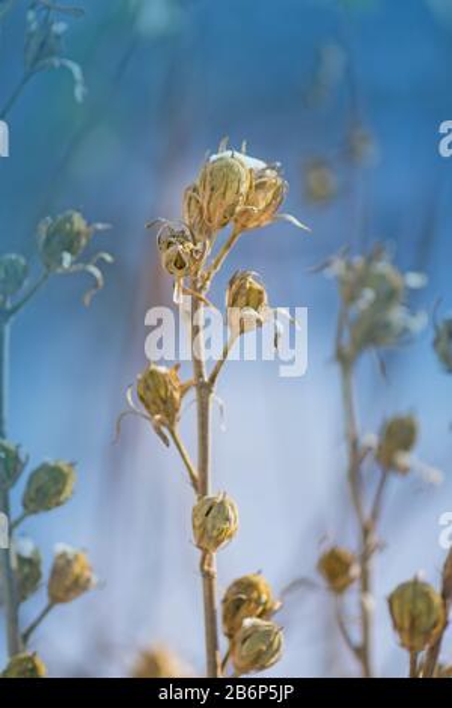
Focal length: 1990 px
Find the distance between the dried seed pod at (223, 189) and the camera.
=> ~0.526 m
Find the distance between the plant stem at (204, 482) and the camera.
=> ~0.529 m
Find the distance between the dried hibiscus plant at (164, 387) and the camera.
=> ~0.541 m
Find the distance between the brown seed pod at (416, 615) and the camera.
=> ~0.551 m
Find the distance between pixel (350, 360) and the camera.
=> ~0.694 m
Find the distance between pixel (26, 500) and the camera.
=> ~0.608 m
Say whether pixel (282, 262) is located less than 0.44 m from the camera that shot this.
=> no
